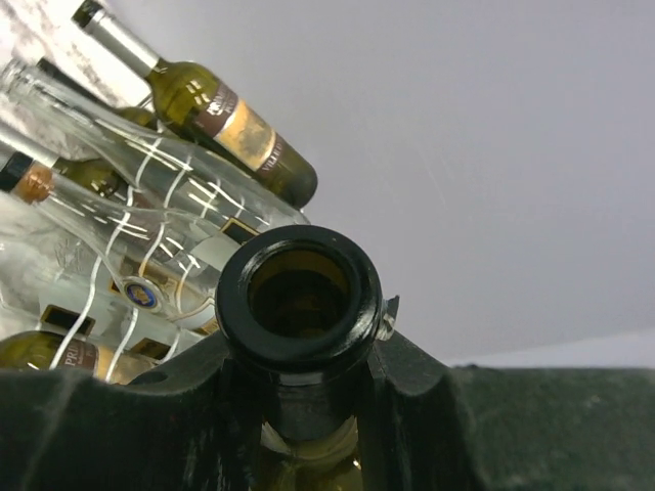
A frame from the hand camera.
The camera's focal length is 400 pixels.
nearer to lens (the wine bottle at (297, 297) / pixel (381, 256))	wine bottle at (297, 297)
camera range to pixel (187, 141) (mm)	371
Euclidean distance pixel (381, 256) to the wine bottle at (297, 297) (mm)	497
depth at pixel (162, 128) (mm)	402
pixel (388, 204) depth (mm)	554
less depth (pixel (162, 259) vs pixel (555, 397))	pixel (555, 397)
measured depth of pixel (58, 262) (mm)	401
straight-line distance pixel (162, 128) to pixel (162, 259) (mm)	163
